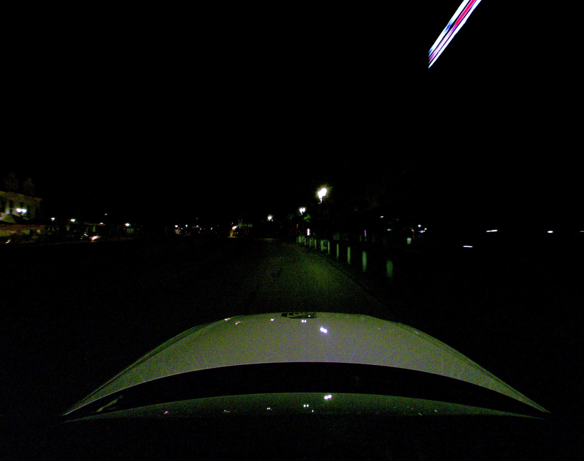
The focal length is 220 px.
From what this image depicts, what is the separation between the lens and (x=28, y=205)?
120 feet

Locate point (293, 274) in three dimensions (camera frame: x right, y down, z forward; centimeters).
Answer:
(-8, 161, 784)

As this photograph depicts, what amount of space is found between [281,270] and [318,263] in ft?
7.69

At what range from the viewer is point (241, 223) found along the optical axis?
70954 millimetres

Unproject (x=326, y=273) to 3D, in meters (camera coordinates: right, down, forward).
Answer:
(1.11, 1.59, 8.04)

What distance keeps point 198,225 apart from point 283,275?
65389mm

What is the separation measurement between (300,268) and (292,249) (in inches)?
374

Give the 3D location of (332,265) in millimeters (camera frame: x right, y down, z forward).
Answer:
(1641, 1619, 9898)

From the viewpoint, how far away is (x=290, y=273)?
26.8 feet

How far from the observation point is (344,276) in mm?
7300

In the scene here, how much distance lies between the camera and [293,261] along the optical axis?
11.5 meters

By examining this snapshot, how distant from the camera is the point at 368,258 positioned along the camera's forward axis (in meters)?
11.4

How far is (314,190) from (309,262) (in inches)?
937

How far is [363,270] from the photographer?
24.9ft

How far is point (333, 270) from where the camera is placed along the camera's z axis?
28.1 ft

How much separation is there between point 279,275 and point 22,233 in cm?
3583

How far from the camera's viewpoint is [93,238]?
164 ft
